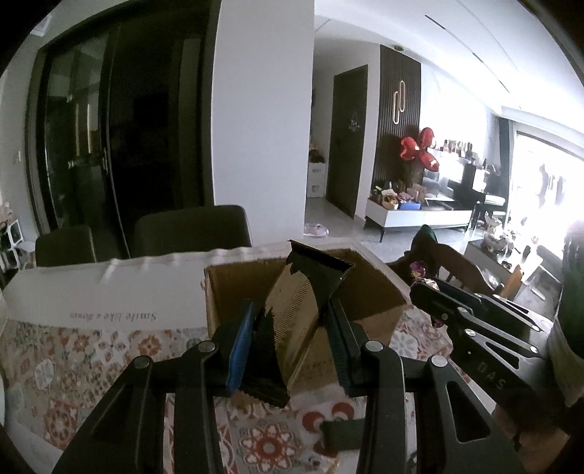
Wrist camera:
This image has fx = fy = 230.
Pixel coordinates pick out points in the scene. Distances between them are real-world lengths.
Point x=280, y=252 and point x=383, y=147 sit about 226.9 cm from each other.
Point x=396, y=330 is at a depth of 38.7 cm.
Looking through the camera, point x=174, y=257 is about 58.7 cm away.
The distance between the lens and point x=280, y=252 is 64.0 cm.
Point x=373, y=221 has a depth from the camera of 248.2 cm.
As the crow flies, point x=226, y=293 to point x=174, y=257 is 36.0 cm.
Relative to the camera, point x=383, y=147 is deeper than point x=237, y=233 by 156.3 cm.
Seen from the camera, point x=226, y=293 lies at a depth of 31.9 cm.
